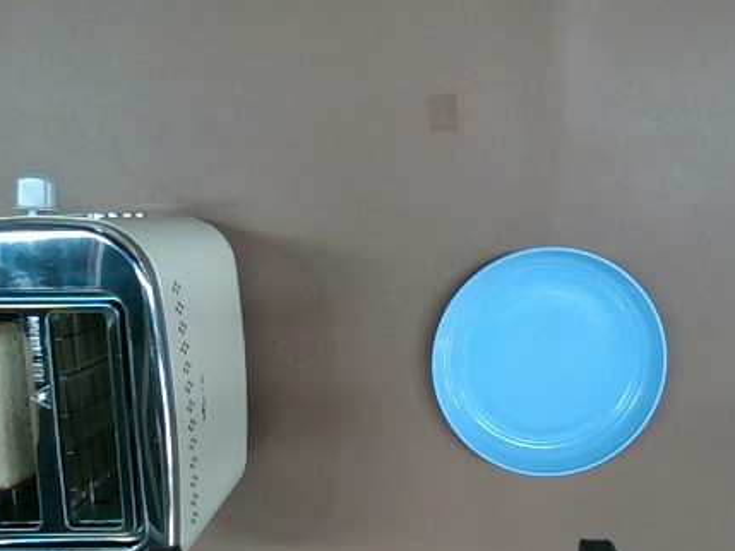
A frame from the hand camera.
[request] Checking: how far is point (x=386, y=141) from my camera right now? [inches] Tell me briefly.
[reply] It's roughly 22.0 inches from the lens.
[request] Checking: how far is point (x=141, y=531) from my camera right now? [inches] Tell me briefly.
[reply] It's roughly 16.8 inches from the lens.
[request] Checking: how far is the toaster at (x=191, y=387) from my camera right now? [inches] Tell me briefly.
[reply] It's roughly 17.7 inches from the lens.
[request] Checking: how far is point (x=663, y=387) from my camera right now? [inches] Tell me briefly.
[reply] It's roughly 22.0 inches from the lens.
[request] Checking: how far is point (x=461, y=283) from my camera right now? [inches] Tell me briefly.
[reply] It's roughly 22.3 inches from the lens.
[request] Checking: how far is point (x=569, y=447) from my camera right now? [inches] Tell me briefly.
[reply] It's roughly 22.0 inches from the lens.
[request] Please estimate how far the toaster at (x=191, y=387) lies from point (x=663, y=387). [inches] Tell me briefly.
[reply] The distance is about 15.5 inches.
[request] What is the depth value of point (x=717, y=199)? [inches] Tell me briefly.
[reply] I'd say 21.2 inches.
